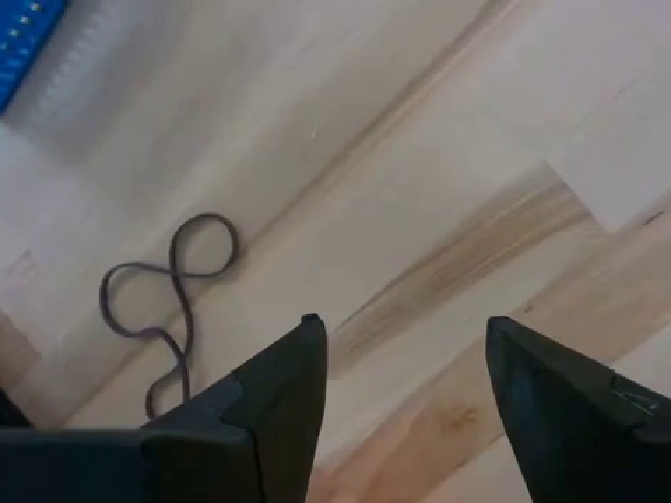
Along the camera's viewing axis, the surface at 207,221 is 21.4 cm out.
The extra depth of the surface at 330,218 over the surface at 499,397 is 10.6 cm.
The surface at 201,369 appears at a camera distance of 22.5 cm.
Going straight from the surface at 330,218 to the surface at 197,369 covers 10.1 cm.
The camera's distance to the surface at 197,369 comes out to 22.6 cm.
Subtracting the depth of the surface at 605,259 from that of the surface at 213,129 gives 2.9 cm.
The surface at 207,221 lies at a distance from the surface at 213,129 of about 4.2 cm.
